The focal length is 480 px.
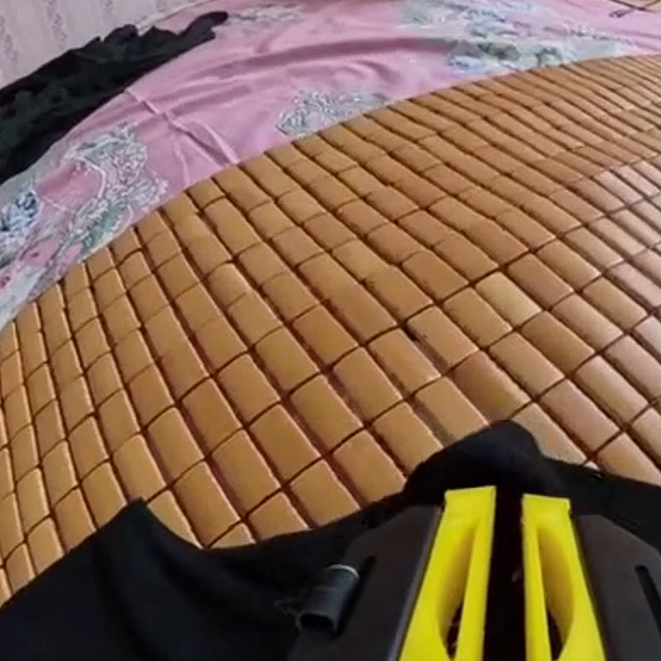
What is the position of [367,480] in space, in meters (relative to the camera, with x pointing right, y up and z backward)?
(0.016, -0.068, -0.217)

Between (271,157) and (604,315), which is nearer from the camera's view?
(604,315)

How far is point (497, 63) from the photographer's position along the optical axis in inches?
20.50

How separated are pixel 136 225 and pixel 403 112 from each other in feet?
0.82

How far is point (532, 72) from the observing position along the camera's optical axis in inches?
19.56

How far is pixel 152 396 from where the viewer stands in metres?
0.28

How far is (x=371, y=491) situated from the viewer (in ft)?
0.70

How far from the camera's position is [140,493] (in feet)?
0.80

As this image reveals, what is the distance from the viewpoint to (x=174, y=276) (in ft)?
1.15

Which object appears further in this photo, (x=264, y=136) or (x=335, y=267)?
(x=264, y=136)

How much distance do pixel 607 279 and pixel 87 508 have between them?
0.33m

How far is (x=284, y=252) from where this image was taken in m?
0.34

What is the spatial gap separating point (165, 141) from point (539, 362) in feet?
1.52

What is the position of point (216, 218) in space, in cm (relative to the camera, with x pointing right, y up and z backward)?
(-9.0, 8.8, -38.6)

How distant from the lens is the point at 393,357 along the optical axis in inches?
10.22

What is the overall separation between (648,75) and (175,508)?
66.2 cm

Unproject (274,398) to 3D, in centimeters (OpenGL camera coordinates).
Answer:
(-3.0, -3.4, -26.0)

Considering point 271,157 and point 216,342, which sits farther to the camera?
point 271,157

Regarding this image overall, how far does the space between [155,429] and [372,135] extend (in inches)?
11.85

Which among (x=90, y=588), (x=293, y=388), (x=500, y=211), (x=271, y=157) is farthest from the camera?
(x=271, y=157)

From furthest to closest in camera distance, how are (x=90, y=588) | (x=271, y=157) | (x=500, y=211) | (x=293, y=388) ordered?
1. (x=271, y=157)
2. (x=500, y=211)
3. (x=293, y=388)
4. (x=90, y=588)

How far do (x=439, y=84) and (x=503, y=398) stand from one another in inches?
15.60

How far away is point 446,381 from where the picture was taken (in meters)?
0.24
